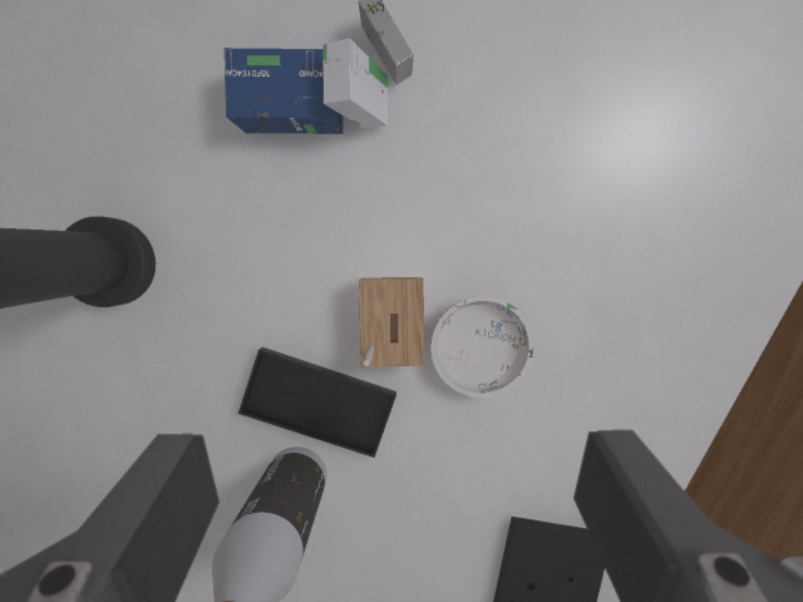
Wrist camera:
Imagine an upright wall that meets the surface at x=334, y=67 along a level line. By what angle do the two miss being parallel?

67 degrees.

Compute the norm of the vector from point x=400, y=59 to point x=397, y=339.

257 mm.

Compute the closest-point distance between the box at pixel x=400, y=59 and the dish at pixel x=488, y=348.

223 mm.

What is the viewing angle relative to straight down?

5 degrees.

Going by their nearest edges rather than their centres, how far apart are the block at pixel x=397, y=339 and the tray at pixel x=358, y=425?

24 mm.

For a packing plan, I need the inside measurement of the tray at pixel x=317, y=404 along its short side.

65 mm.

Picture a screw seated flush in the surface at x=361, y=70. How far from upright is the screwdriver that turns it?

67 degrees.

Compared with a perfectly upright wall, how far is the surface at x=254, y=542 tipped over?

25 degrees.

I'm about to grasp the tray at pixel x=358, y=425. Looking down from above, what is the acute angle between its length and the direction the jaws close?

19 degrees.

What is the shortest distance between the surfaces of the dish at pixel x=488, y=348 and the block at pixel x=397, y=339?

8 mm.

